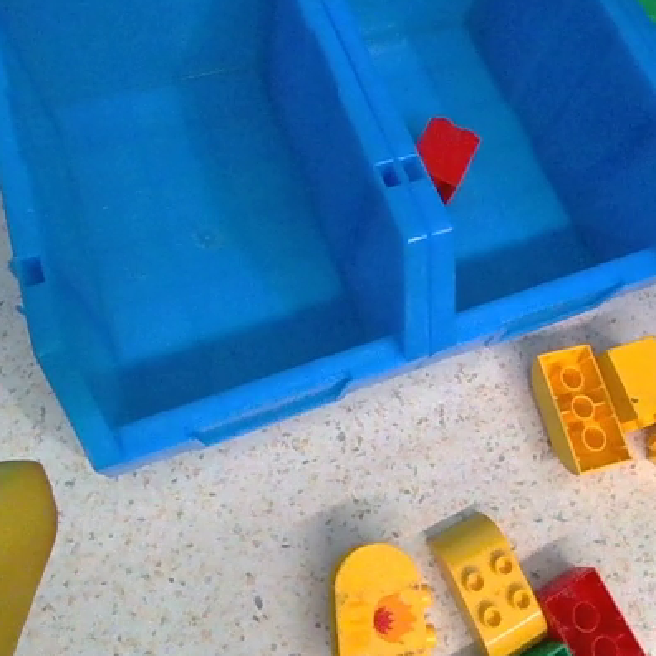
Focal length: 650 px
Input: Is the separation between the yellow brick at column 472, row 552 and the tool tip below 0.5 m? Reply YES or NO.
Output: YES
Input: From the tips of the fingers, how far is it to the red lego at column 583, row 615? (in metres)
Output: Roughly 0.267 m
